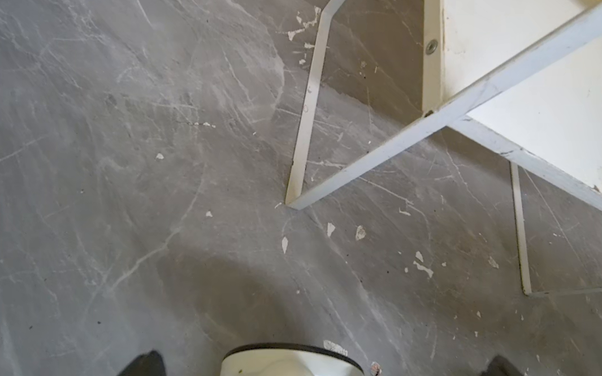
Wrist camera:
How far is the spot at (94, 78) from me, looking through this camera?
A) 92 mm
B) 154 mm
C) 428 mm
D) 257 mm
D

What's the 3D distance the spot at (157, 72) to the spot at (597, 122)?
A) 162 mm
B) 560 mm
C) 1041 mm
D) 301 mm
D

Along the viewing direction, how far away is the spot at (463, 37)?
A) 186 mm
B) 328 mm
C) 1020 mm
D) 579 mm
A

